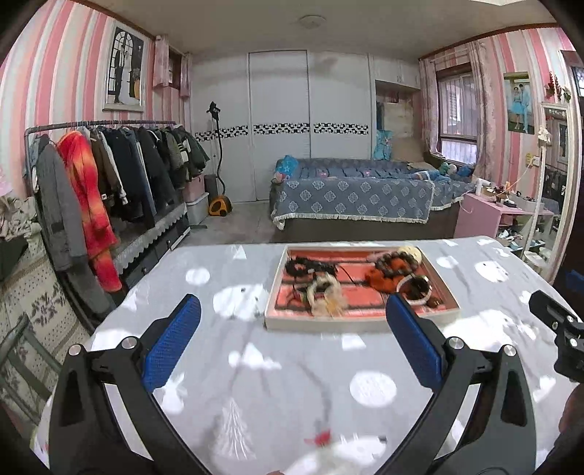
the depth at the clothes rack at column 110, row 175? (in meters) About 0.996 meters.
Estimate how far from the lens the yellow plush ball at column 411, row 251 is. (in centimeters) About 46.9 centimeters.
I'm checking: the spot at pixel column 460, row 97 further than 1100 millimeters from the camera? Yes.
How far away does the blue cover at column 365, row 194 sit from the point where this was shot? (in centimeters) About 165.3 centimeters.
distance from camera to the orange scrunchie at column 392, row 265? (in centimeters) About 43.1 centimeters.
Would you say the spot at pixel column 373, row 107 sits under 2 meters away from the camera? No.
